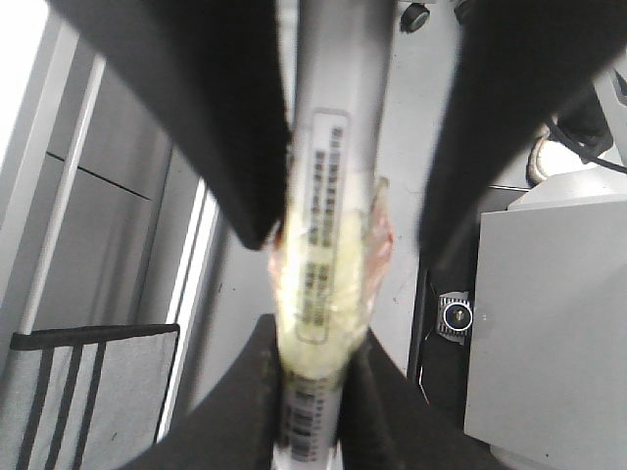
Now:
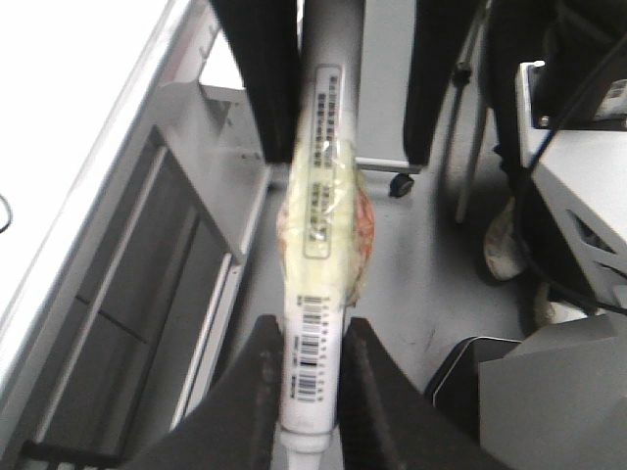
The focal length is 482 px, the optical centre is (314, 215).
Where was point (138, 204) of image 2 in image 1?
[95, 67]
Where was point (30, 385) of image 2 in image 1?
[3, 281]
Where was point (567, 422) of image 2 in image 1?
[566, 278]
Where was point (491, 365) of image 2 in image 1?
[494, 216]
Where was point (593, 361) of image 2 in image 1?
[603, 222]
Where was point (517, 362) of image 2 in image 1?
[522, 216]
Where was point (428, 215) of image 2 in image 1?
[442, 52]
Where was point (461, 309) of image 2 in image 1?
hidden
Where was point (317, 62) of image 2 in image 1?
moved
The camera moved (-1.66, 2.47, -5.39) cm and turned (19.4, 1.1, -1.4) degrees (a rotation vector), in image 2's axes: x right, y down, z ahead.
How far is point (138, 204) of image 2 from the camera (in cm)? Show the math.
In image 1: (95, 67)
Lens distortion: small
Corrected for the turn = (95, 67) rotated by (-19.4, -1.1, 1.4) degrees = (96, 229)
Parallax in x = 96 - 138 = -42 px
Pixels from centre = 96 - 314 = -218 px
Depth = (focal length * move right - pixels from centre * move ahead) / parallax = (482 * (-1.66) - (-218) * (-5.39)) / (-42) = (-800.12 - 1175.02) / (-42) = -1975.14 / (-42) = 47.0 cm
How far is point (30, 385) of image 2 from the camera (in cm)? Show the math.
In image 1: (3, 281)
Lens distortion: small
Corrected for the turn = (3, 281) rotated by (-19.4, -1.1, 1.4) degrees = (-50, 456)
Parallax in x = -50 - 30 = -80 px
Pixels from centre = -50 - 314 = -364 px
Depth = (focal length * move right - pixels from centre * move ahead) / parallax = (482 * (-1.66) - (-364) * (-5.39)) / (-80) = (-800.12 - 1961.96) / (-80) = -2762.08 / (-80) = 34.5 cm
